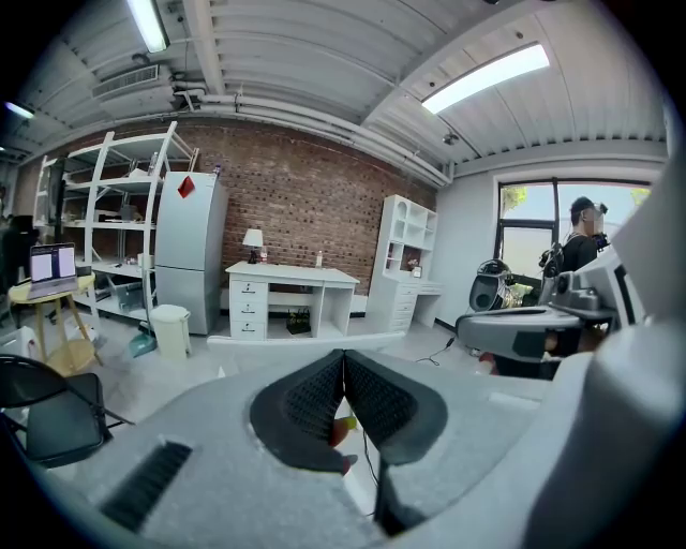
Can you tell how far the spot at pixel (388, 320) is from the camera, in m? Round it. Reply in plain English.
Somewhere near 2.0 m.

does the spot at pixel (428, 354) exceed 0.8 m in distance from the camera
yes

Relative to the camera, is the spot at pixel (404, 186) nearer than the spot at pixel (265, 292)?
no

Camera-to-spot at pixel (440, 273) range, in m? Round it. Reply in plain English.
2.7 m from the camera.

Distance of the spot at pixel (355, 223) from the lens, in m? Round it. Reply in plain English.
2.3 m or so.

